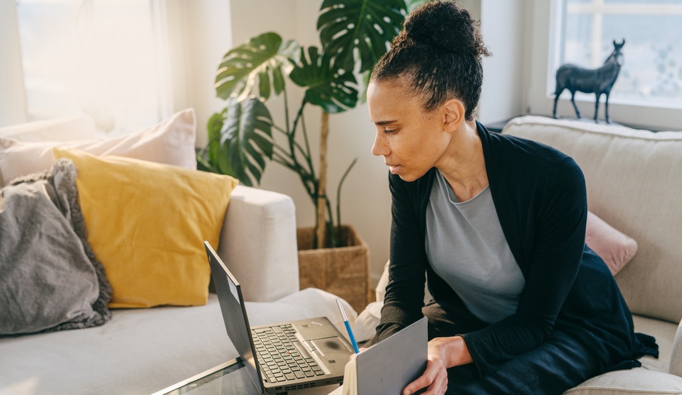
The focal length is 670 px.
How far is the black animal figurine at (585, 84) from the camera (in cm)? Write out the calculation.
Edges: (624, 39), (553, 117)
Physical size ≈ 33.9 cm
Apparent size = √((624 - 553)² + (117 - 39)²) = 105 px
Depth = focal length × physical size / apparent size = 670 × 33.9 / 105 = 216.3 cm
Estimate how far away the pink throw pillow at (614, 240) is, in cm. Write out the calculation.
Edges: (587, 213), (633, 257)
Physical size ≈ 14.8 cm
Apparent size = √((633 - 587)² + (257 - 213)²) = 64 px
Depth = focal length × physical size / apparent size = 670 × 14.8 / 64 = 154.9 cm
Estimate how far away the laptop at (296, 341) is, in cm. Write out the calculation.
Edges: (208, 262), (352, 353)
Physical size ≈ 30.7 cm
Apparent size = √((352 - 208)² + (353 - 262)²) = 170 px
Depth = focal length × physical size / apparent size = 670 × 30.7 / 170 = 121.0 cm
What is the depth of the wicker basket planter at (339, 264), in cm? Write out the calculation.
Edges: (352, 227), (353, 308)
Physical size ≈ 29.0 cm
Apparent size = √((353 - 352)² + (308 - 227)²) = 81 px
Depth = focal length × physical size / apparent size = 670 × 29.0 / 81 = 239.9 cm
